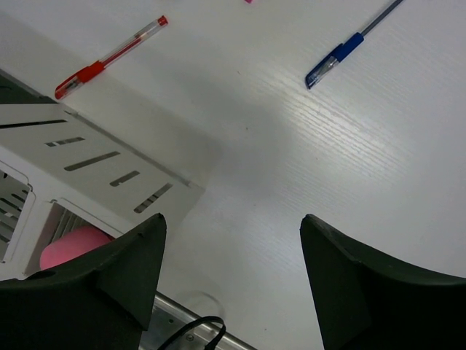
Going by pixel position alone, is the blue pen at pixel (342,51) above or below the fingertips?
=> above
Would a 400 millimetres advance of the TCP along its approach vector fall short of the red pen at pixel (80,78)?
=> no
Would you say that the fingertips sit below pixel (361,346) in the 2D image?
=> no
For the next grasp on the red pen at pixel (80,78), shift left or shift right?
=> left
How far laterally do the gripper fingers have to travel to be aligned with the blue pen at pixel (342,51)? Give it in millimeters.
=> 103 right
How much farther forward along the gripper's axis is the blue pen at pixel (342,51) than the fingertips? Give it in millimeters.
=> 184
